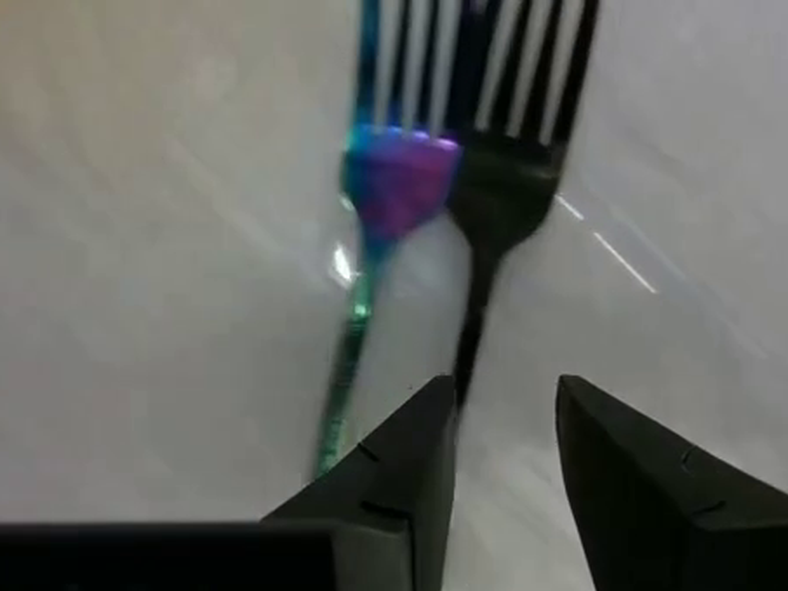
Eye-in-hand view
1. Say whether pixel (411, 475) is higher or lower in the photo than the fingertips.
lower
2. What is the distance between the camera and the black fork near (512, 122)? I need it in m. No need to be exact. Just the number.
0.12
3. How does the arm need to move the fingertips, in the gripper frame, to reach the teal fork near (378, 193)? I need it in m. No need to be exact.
left: 0.03 / up: 0.04 / forward: 0.03
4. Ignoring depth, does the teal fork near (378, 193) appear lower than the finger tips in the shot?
no
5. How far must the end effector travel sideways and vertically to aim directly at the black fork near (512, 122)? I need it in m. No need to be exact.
left: 0.00 / up: 0.05
